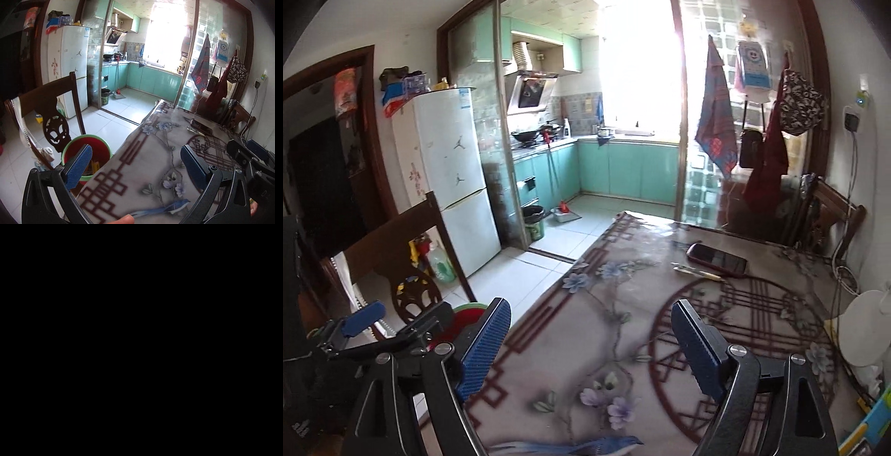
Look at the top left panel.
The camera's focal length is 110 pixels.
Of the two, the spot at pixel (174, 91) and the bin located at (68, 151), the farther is the spot at pixel (174, 91).
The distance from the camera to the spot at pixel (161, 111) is 66.4 cm.
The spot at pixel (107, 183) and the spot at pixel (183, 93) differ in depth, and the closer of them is the spot at pixel (107, 183).
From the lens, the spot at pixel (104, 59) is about 223.1 cm away.
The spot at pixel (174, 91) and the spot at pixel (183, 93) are 146.8 cm apart.
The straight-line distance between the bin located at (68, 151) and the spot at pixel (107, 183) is 29.6 cm.
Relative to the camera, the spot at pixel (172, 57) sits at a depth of 259.0 cm.
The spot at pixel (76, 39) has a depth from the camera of 102.0 cm.
